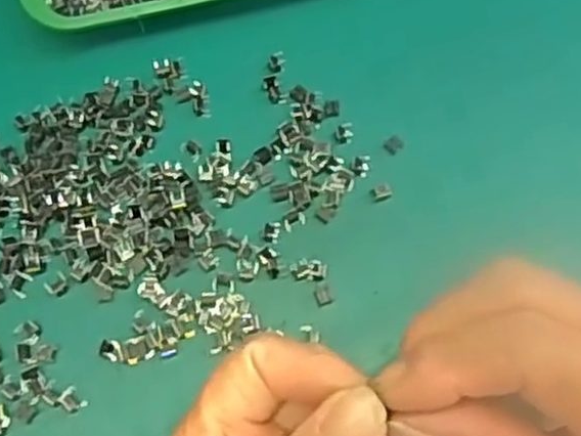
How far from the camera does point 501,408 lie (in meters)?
0.219

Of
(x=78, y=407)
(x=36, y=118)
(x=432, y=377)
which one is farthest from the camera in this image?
(x=36, y=118)

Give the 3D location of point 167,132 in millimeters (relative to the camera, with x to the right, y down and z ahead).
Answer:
(-53, -37, 329)

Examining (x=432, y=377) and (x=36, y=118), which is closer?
(x=432, y=377)

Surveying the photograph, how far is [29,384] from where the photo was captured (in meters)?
0.292

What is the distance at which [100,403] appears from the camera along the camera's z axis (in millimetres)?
292

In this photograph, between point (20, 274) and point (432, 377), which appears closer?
point (432, 377)

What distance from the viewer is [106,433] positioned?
0.289 m

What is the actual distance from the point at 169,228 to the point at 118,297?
0.109 feet

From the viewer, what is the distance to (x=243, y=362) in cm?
23.9

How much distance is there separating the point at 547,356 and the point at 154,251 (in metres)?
0.161

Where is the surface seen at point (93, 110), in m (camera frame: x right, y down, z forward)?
(-0.086, -0.047, 0.328)

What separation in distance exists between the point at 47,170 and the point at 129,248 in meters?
0.049

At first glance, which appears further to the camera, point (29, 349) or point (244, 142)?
point (244, 142)

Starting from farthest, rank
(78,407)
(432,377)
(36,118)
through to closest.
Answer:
(36,118) → (78,407) → (432,377)

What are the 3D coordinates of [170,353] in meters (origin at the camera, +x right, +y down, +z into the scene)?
(-0.046, 0.050, 0.299)

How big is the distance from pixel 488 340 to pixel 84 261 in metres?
0.166

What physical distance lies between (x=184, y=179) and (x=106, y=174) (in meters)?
0.032

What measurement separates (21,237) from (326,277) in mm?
122

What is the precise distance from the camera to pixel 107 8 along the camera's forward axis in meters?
0.334

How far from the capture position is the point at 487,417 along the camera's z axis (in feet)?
0.718

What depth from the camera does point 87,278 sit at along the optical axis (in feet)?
1.002

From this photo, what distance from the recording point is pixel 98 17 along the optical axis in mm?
328
